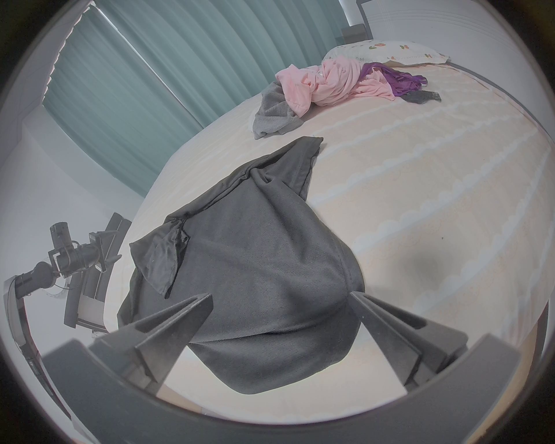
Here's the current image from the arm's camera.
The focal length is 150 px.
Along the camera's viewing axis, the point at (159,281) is 24.9 cm out.
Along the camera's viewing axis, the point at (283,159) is 22.8 cm out.
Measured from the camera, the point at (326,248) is 14.0 cm away.
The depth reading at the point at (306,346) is 10.4 cm.
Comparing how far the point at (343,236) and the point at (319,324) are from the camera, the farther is the point at (343,236).
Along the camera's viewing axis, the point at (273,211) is 20.3 cm out.
